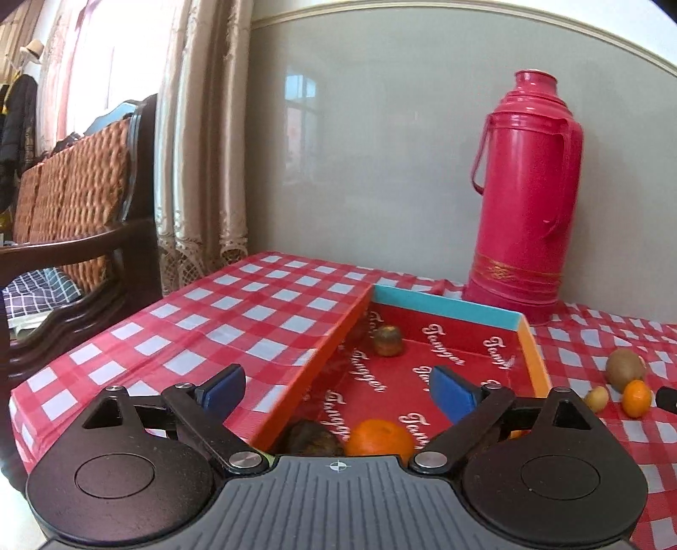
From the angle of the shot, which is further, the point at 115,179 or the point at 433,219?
the point at 115,179

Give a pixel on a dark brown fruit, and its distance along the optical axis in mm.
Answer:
[311,437], 167 mm

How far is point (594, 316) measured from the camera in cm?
40.5

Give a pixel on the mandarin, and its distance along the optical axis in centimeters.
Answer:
(379, 437), 16.7 centimeters

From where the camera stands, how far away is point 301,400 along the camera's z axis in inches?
7.41

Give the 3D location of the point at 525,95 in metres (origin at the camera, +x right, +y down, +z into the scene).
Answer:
(0.244, -0.259, 0.301)

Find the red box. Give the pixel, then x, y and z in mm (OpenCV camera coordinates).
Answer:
(534, 353), at (159, 50, 219)

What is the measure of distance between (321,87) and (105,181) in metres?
0.565

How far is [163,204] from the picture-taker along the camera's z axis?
0.542 meters

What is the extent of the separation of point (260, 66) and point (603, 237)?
0.763 m

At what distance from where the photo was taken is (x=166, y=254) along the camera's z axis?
1.887 ft

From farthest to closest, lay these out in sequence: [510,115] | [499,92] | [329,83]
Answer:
[329,83], [499,92], [510,115]

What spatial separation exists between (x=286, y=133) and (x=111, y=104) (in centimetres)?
94.5

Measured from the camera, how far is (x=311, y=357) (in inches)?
7.91

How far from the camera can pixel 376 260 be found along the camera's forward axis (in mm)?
591

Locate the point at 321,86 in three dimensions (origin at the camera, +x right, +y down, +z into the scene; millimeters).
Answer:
(-34, -398, 516)

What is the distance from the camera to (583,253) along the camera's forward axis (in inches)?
17.20

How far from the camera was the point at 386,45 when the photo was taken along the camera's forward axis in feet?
1.459

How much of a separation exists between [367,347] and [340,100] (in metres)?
0.463

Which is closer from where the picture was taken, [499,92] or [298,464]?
[298,464]
